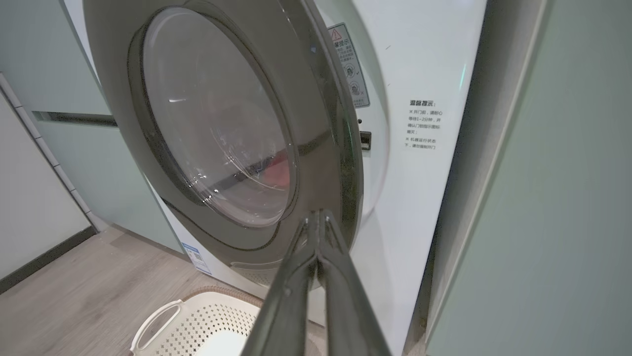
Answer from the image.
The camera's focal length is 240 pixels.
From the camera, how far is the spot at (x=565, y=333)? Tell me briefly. The depth of the spot at (x=565, y=333) is 0.299 m.
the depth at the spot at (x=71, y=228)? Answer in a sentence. The range from the camera to the spot at (x=71, y=228) is 0.947 m.
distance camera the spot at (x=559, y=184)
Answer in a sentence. In this image, the depth of the spot at (x=559, y=184) is roughly 0.218 m.
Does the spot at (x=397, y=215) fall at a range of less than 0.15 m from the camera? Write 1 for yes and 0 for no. 0
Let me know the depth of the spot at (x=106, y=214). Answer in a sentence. The camera sees the spot at (x=106, y=214) at a depth of 0.877 m.
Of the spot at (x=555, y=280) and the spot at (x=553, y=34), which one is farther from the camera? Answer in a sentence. Of the spot at (x=553, y=34) and the spot at (x=555, y=280), the camera is farther from the spot at (x=555, y=280).
